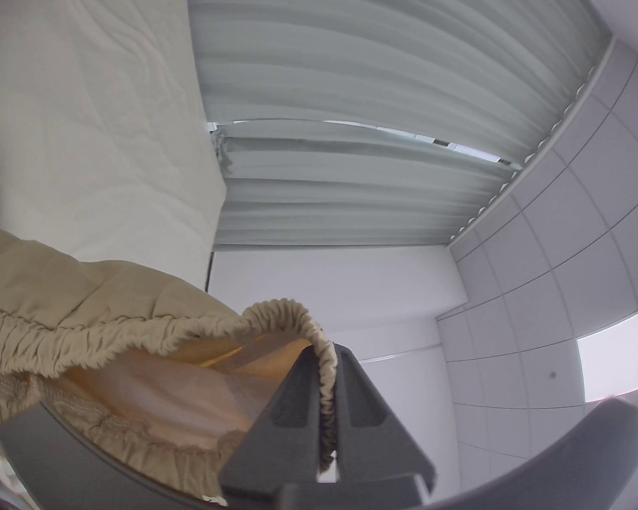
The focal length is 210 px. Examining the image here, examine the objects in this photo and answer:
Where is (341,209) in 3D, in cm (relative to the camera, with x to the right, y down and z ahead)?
(19.5, -38.7, 172.6)

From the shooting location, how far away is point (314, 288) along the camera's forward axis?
6.915 feet

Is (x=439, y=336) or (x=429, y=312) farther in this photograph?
(x=439, y=336)

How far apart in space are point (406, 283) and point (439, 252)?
69.3 cm

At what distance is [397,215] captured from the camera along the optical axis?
6.052ft

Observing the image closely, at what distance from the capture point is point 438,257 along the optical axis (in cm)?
240.2

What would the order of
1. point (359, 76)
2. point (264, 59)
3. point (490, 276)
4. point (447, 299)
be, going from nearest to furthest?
point (264, 59)
point (359, 76)
point (490, 276)
point (447, 299)

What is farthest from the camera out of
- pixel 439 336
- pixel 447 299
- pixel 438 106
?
pixel 439 336

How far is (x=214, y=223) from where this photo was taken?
49.13 inches

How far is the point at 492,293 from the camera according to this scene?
5.950 ft

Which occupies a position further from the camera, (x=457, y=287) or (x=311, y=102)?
(x=457, y=287)

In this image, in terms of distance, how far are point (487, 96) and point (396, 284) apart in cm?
190.0

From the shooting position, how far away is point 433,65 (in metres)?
0.719

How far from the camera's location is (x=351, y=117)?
102.6cm

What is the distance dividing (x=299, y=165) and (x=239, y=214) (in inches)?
27.40

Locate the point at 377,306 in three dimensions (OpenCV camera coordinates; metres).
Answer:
(0.608, 0.538, 2.101)

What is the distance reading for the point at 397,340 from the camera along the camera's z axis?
2.503m

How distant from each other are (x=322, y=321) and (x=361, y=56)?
6.676 ft

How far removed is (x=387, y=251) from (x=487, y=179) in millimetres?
1301

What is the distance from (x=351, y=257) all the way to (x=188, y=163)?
1809 mm

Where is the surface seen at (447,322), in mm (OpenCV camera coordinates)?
(1744, 942, 2494)

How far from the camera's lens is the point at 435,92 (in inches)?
34.10

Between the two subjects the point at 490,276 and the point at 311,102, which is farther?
the point at 490,276
